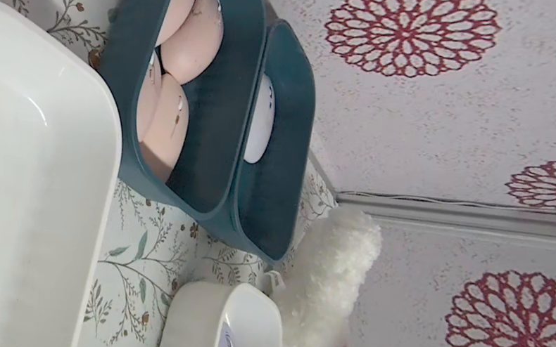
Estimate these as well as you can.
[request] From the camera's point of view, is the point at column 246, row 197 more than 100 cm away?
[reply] no
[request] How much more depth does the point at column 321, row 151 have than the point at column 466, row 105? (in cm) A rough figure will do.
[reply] 20 cm
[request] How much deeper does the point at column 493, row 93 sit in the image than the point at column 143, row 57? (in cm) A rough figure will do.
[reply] 39 cm
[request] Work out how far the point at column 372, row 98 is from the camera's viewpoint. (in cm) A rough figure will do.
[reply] 78 cm
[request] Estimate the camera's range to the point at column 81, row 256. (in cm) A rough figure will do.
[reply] 29 cm
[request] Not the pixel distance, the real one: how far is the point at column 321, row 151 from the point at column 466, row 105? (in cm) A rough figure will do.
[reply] 26 cm
